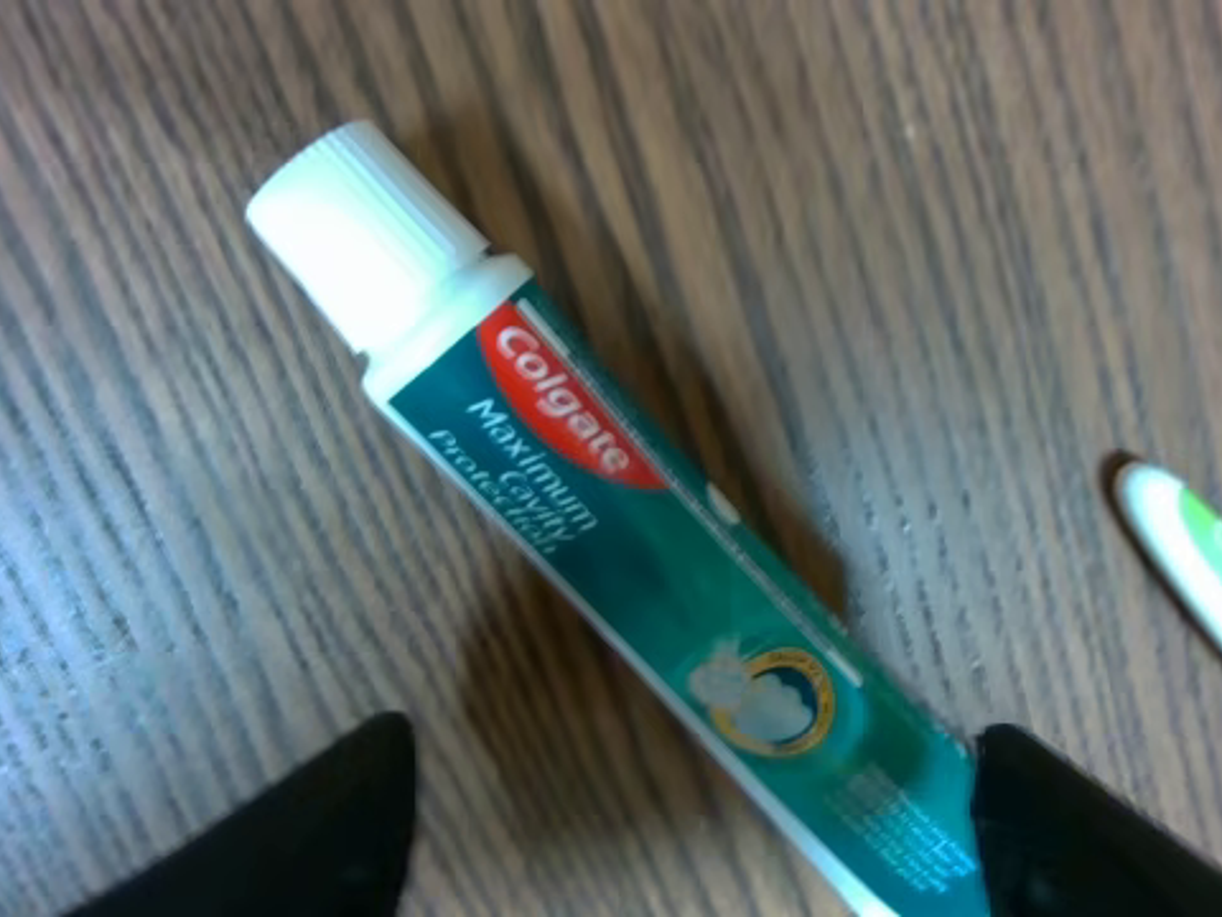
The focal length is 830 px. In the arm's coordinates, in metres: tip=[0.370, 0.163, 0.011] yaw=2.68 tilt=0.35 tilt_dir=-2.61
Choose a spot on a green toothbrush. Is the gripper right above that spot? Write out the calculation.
Green toothbrush: pixel (1218, 576)
Spot straight below the gripper: (681, 713)
Gap right in the picture ~ 0.089 m
Gap up in the picture ~ 0.011 m
Picture right, in the arm's axes = (cos(yaw), sin(yaw)) = (cos(2.68), sin(2.68)) = (-0.895, 0.445)
Picture up, in the arm's axes = (-sin(yaw), cos(yaw)) = (-0.445, -0.895)
Move = gap right * picture right + gap up * picture up = 0.089 * (-0.895, 0.445) + 0.011 * (-0.445, -0.895) = (-0.085, 0.030) m
New position = tip + move = (0.370, 0.163) + (-0.085, 0.030) = (0.285, 0.193) m
Distance to move = sqrt((-0.085)**2 + 0.030**2) = 0.090 m
Lined up (within 0.02 m)? 0.090 >= 0.02, so no
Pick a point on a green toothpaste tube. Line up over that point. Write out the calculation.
Green toothpaste tube: pixel (487, 383)
Spot straight below the gripper: (681, 713)
Gap right in the picture ~ -0.022 m
Gap up in the picture ~ 0.043 m
Picture right, in the arm's axes = (cos(yaw), sin(yaw)) = (cos(2.68), sin(2.68)) = (-0.895, 0.445)
Picture up, in the arm's axes = (-sin(yaw), cos(yaw)) = (-0.445, -0.895)
Move = gap right * picture right + gap up * picture up = -0.022 * (-0.895, 0.445) + 0.043 * (-0.445, -0.895) = (0.001, -0.048) m
New position = tip + move = (0.370, 0.163) + (0.001, -0.048) = (0.371, 0.115) m
Distance to move = sqrt(0.001**2 + (-0.048)**2) = 0.048 m
Lined up before moving (within 0.02 m)? 0.048 >= 0.02, so no
